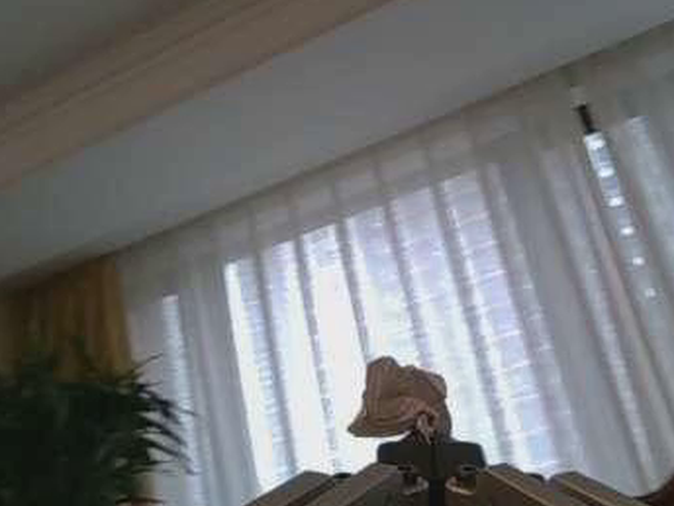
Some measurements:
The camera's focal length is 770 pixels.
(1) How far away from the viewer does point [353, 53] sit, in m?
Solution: 2.158m or so.
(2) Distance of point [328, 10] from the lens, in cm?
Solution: About 203.1cm from the camera.
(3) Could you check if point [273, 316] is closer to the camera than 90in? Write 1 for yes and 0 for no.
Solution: 0
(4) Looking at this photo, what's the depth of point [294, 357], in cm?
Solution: About 282.5cm.
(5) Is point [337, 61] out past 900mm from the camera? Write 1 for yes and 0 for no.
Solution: 1
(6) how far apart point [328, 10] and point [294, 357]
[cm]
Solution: The distance is about 129.8cm.
